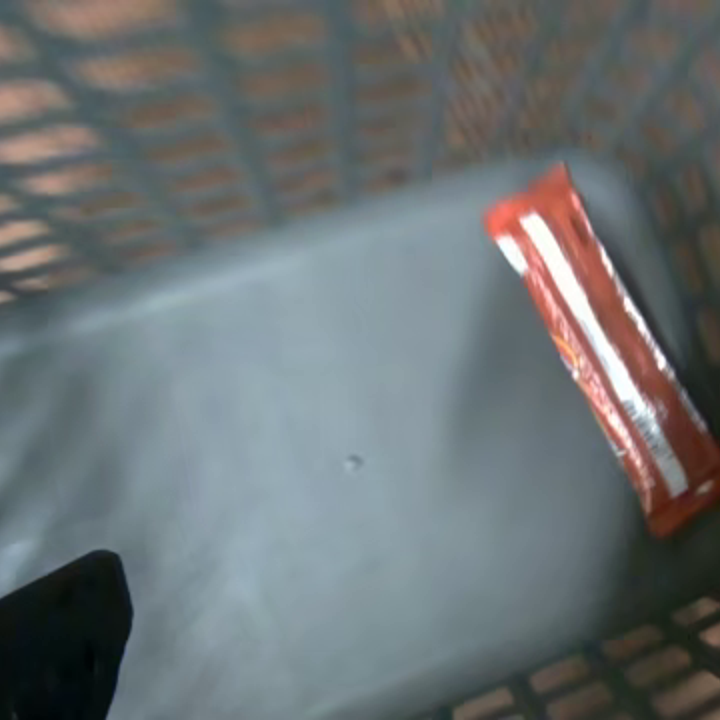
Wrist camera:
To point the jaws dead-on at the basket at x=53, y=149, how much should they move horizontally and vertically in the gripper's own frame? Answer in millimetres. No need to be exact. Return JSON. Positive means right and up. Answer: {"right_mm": -112, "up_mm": 45}
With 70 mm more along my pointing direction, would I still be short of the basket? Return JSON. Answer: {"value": true}
